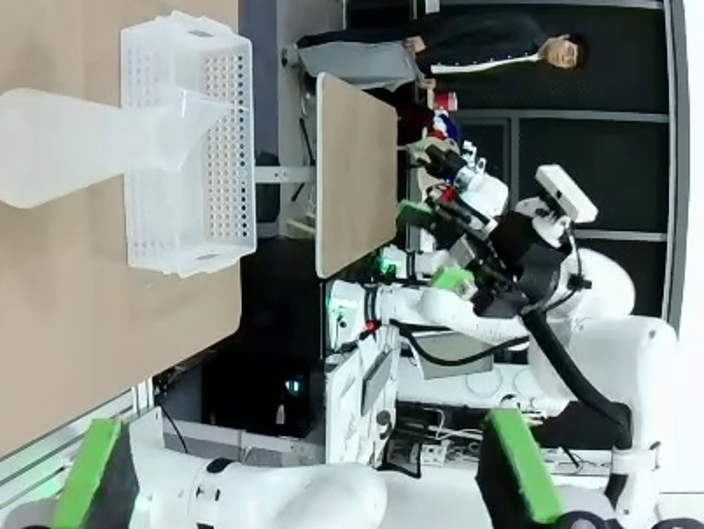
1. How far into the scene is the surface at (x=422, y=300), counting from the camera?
188 cm
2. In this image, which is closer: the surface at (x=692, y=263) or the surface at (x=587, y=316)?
the surface at (x=587, y=316)
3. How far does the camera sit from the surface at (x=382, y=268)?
263 cm
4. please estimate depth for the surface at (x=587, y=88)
478 cm
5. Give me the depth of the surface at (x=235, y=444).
212 cm
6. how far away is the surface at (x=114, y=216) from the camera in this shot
66 cm
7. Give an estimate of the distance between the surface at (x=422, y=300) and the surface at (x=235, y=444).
84 cm
